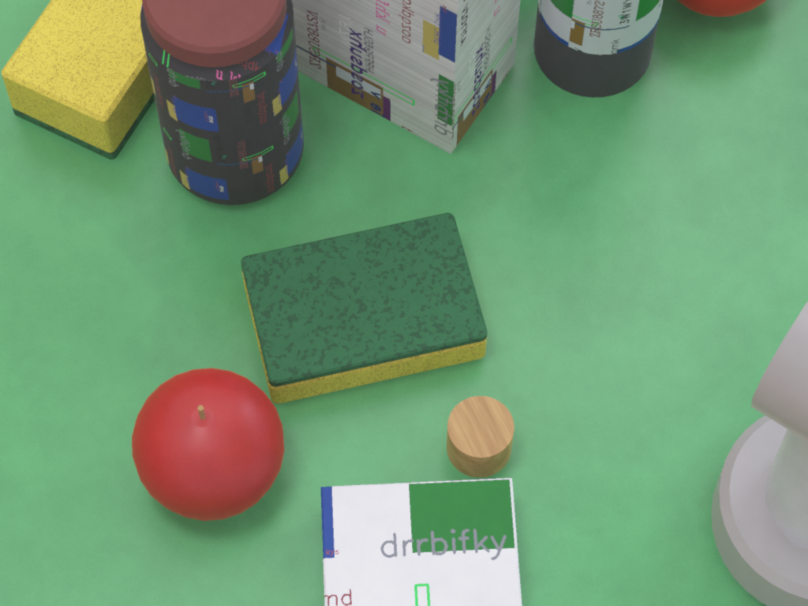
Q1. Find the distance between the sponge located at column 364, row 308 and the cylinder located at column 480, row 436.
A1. 83 millimetres.

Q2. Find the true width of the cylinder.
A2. 30 millimetres.

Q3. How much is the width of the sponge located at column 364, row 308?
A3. 71 millimetres.

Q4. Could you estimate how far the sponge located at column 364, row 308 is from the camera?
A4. 990 millimetres.

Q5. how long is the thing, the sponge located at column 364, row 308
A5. 104 millimetres.

